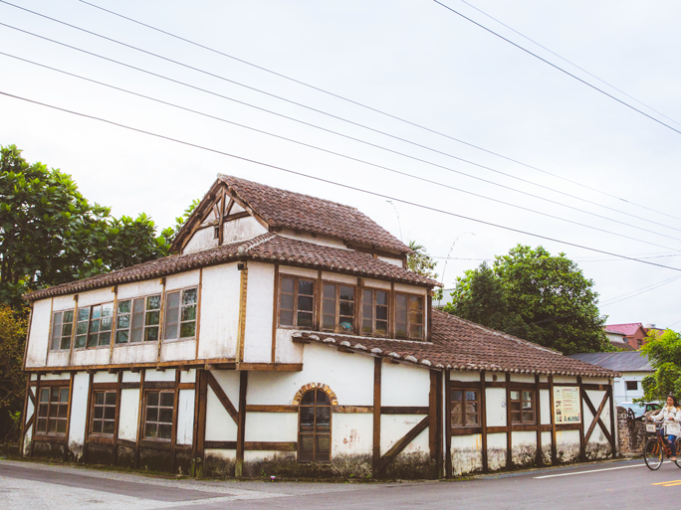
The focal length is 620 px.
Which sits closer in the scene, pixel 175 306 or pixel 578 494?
pixel 578 494

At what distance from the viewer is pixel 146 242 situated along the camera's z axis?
31417mm

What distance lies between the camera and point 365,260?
19.3 m

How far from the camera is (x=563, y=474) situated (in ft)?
53.4

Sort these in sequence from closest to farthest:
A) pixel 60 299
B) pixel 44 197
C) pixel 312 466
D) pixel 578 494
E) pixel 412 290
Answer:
1. pixel 578 494
2. pixel 312 466
3. pixel 412 290
4. pixel 60 299
5. pixel 44 197

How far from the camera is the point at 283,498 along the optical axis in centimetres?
1170

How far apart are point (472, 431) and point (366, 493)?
5.54 m

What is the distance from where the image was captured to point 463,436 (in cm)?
1697

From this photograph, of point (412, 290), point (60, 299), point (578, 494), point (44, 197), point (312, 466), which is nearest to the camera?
point (578, 494)

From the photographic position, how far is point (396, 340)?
18.8 m

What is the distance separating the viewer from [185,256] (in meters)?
19.0

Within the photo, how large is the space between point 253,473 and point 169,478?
230cm

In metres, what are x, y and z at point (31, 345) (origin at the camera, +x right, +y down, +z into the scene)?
(-12.11, 3.55, 24.51)

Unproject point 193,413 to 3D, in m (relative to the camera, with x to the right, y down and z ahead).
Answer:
(-4.00, 4.31, 16.94)

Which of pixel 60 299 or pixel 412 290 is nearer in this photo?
pixel 412 290

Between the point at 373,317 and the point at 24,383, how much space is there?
17856mm

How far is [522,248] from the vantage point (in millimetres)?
47382

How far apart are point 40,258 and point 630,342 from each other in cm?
6915

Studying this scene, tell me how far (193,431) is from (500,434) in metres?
8.77

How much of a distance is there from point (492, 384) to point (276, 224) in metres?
8.00

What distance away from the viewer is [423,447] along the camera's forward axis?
16267mm

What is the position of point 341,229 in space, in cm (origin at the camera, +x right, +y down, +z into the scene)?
(5, -87, 2075)

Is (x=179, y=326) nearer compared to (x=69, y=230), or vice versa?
(x=179, y=326)
